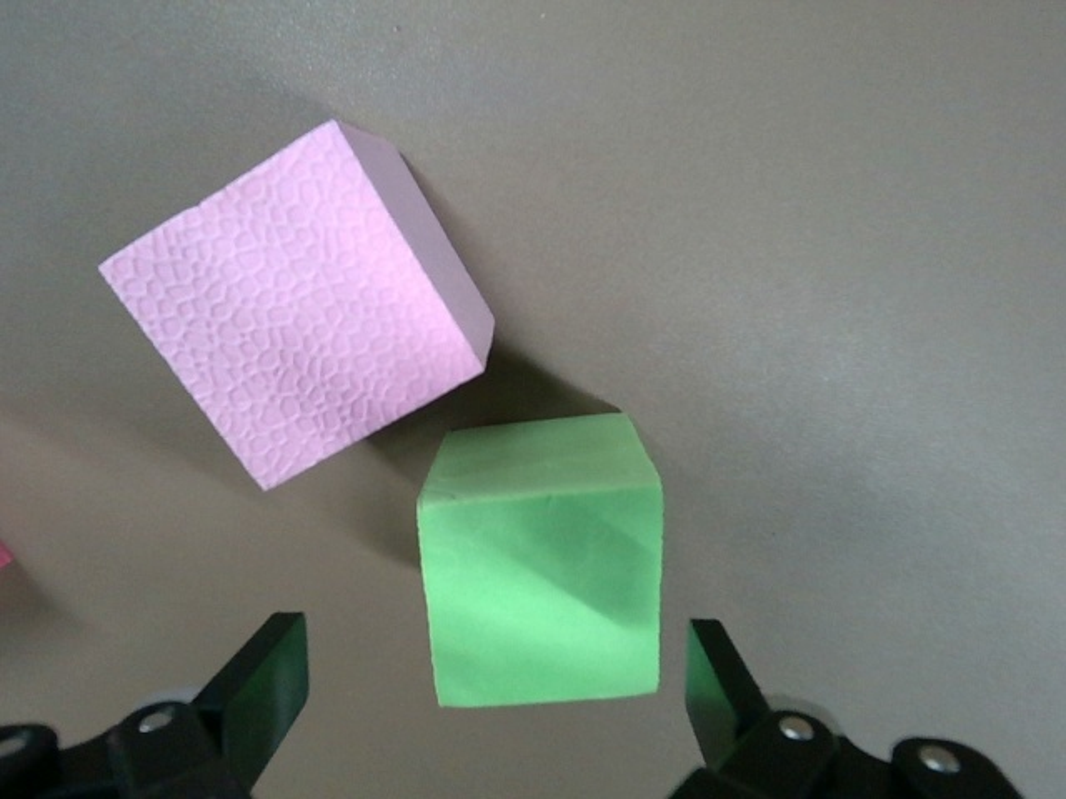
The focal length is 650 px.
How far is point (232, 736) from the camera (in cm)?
11.4
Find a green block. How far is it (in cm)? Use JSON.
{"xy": [538, 511], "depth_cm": 14.9}
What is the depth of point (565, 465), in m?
0.164
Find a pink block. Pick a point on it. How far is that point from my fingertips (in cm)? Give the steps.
Where the fingertips would meet: pixel (497, 650), depth: about 16.4 cm
Pink block: pixel (308, 300), depth: about 13.3 cm
Forward = object depth - fingertip depth = 13.3 - 16.4 = -3.1 cm
Right of the fingertips: about -3.7 cm
Down from the fingertips: about -8.4 cm
Total distance = sqrt(forward^2 + right^2 + down^2) = sqrt((-3.1)^2 + (-3.7)^2 + (-8.4)^2) = 9.7 cm
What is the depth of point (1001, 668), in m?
0.239
